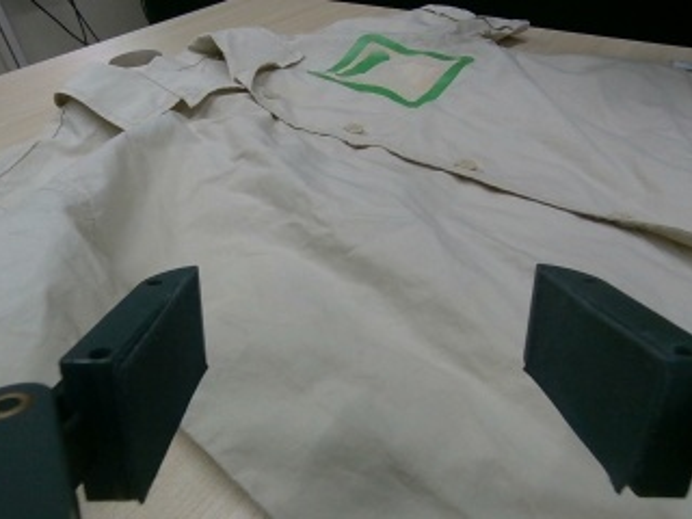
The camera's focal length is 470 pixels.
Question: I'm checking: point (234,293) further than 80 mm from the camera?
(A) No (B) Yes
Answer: B

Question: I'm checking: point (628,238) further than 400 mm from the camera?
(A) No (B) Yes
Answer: A

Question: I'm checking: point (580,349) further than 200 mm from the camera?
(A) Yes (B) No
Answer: B

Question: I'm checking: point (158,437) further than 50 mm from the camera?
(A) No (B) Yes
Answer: B

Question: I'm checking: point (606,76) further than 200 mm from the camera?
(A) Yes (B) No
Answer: A

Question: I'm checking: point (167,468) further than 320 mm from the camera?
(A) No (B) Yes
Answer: A

